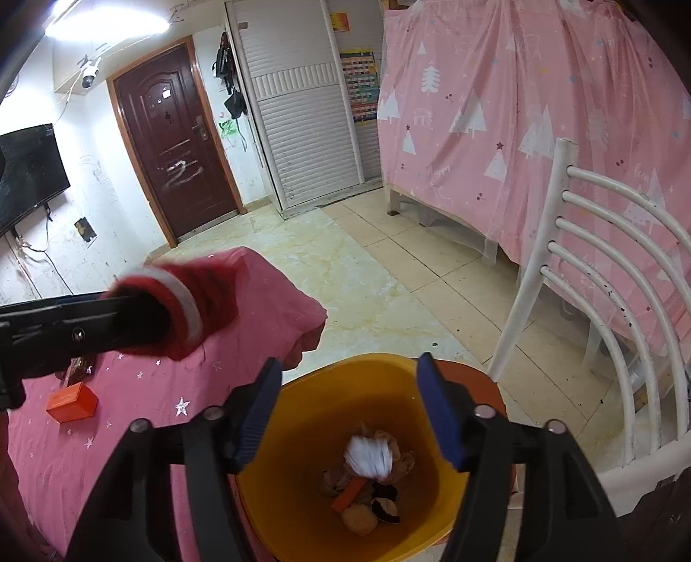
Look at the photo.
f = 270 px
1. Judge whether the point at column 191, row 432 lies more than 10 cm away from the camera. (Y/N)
N
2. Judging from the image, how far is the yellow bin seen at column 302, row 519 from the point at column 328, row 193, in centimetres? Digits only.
227.7
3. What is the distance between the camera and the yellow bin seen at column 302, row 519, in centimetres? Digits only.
26.0
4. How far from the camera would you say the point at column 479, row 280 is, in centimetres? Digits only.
123.6
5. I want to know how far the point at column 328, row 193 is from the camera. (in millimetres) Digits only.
2199
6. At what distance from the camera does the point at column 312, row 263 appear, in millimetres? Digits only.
1614
